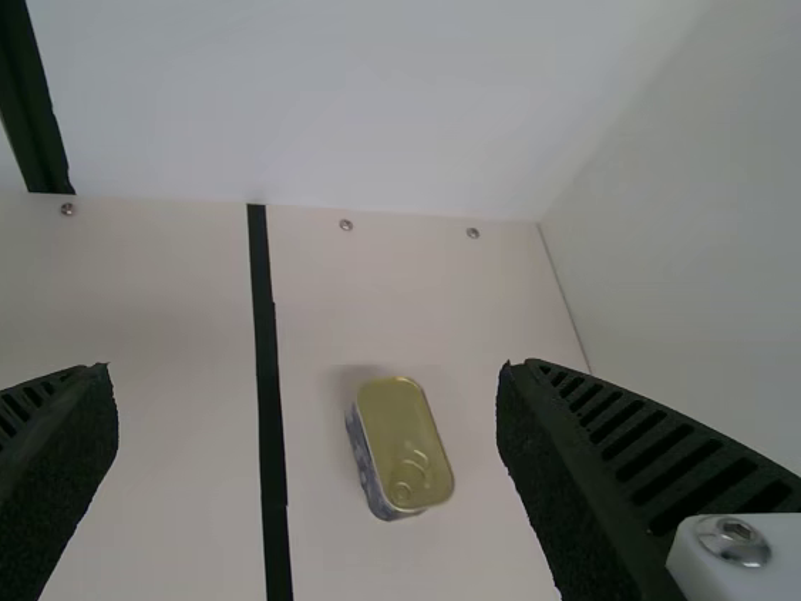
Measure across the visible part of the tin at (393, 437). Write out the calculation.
Actual span ≈ 10.2 cm
Edge pixels: (374, 379), (418, 513)
Span in the image = √((418 − 374)² + (513 − 379)²) = 141 px
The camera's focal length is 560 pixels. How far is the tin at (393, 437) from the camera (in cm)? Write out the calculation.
Distance from the camera = focal length × actual span / span in the image = 560 × 10.2 / 141 = 40.5 cm
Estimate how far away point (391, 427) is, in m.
0.41
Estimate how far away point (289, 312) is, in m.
0.50
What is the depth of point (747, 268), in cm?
39.1
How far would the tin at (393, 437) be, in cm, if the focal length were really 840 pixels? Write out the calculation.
Distance from the camera = focal length × actual span / span in the image = 840 × 10.2 / 141 = 60.8 cm
